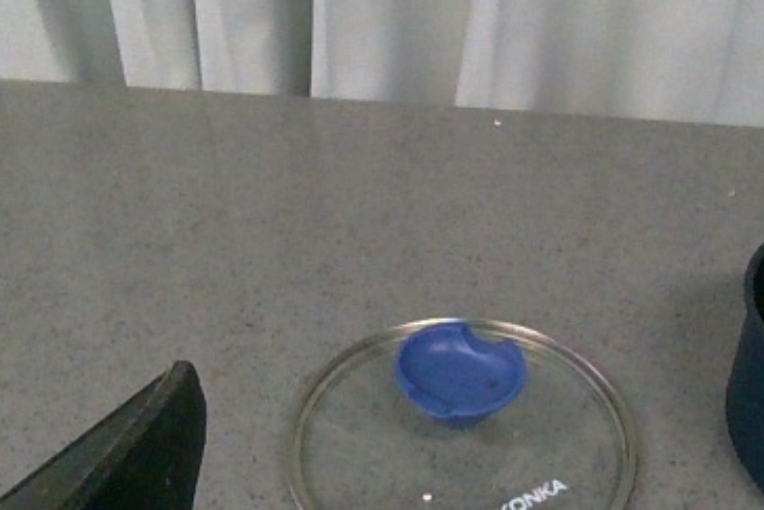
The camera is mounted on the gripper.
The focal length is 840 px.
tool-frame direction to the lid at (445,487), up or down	down
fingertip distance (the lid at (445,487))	30.3 cm
